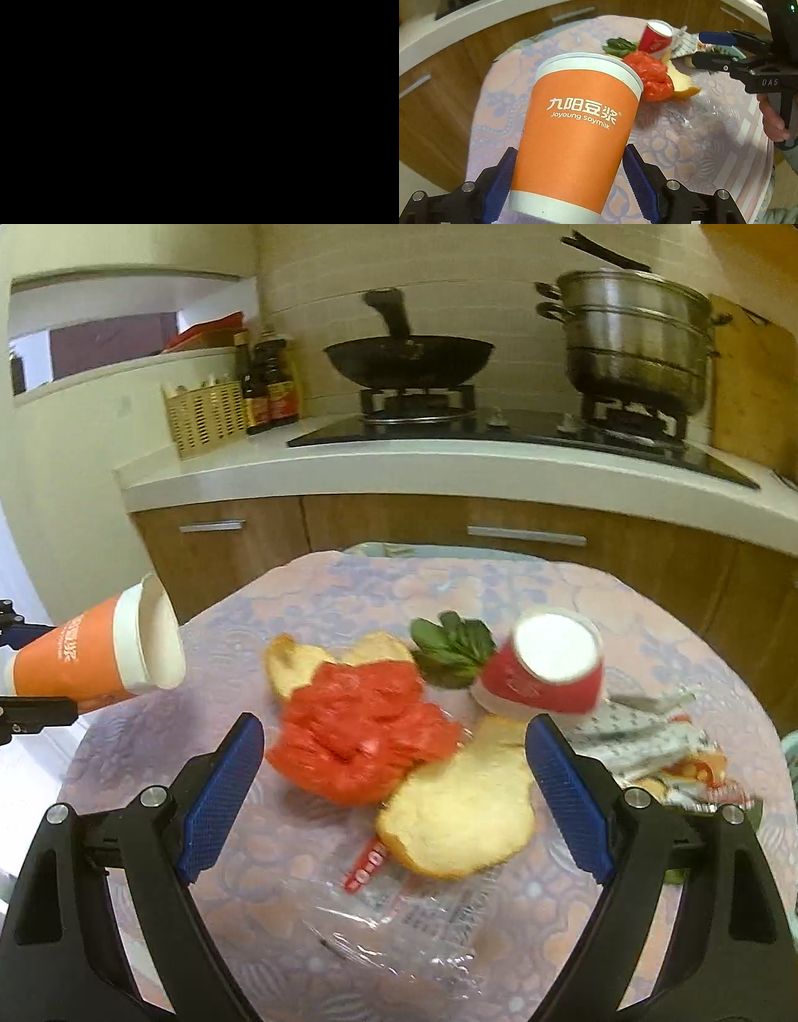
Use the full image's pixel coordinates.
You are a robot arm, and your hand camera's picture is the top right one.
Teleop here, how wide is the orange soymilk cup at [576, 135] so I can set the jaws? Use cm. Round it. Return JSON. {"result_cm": 6}
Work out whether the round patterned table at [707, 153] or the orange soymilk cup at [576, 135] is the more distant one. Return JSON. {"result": "round patterned table"}
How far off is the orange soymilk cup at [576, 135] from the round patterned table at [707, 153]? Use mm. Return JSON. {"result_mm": 225}
